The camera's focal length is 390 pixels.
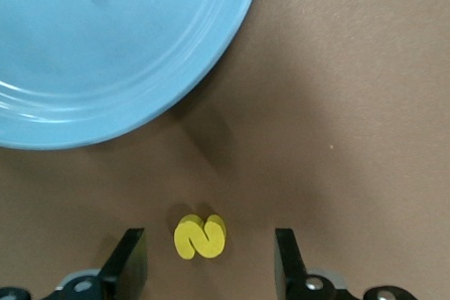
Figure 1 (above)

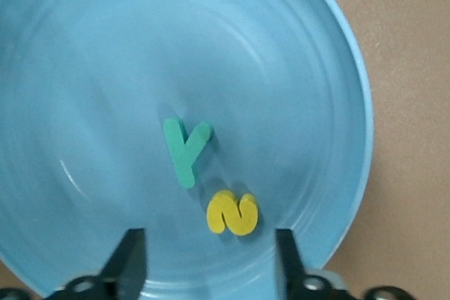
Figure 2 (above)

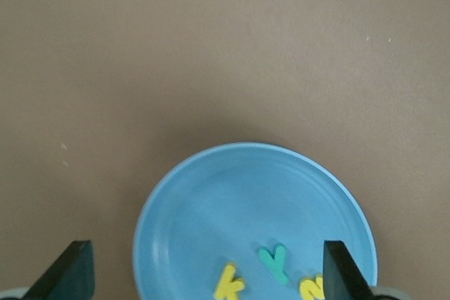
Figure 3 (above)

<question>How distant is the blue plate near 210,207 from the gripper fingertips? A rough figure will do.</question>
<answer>~7 inches</answer>
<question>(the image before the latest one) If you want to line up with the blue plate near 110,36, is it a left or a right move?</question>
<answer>left</answer>
